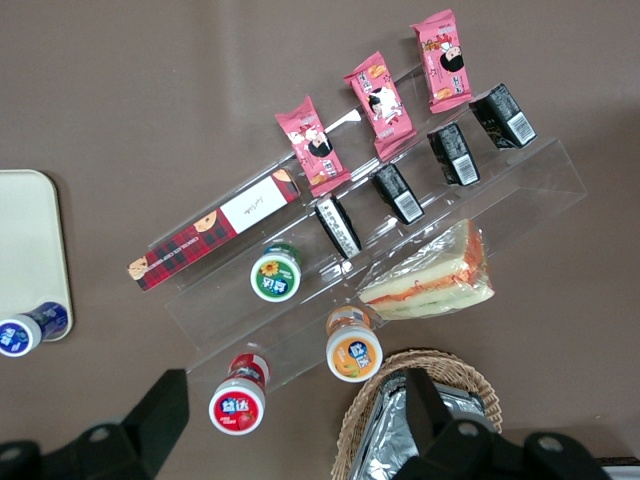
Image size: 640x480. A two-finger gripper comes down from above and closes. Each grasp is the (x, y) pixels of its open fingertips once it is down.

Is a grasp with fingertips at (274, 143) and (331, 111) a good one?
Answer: Yes

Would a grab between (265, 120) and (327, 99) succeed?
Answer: No

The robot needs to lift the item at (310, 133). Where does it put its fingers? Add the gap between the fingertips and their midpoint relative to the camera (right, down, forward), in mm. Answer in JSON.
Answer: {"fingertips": [[275, 145], [335, 121]], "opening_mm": 88, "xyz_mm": [-26, -147, 528]}

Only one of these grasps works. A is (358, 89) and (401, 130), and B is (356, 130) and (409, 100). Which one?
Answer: B

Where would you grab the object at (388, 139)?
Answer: [[353, 122], [407, 97]]

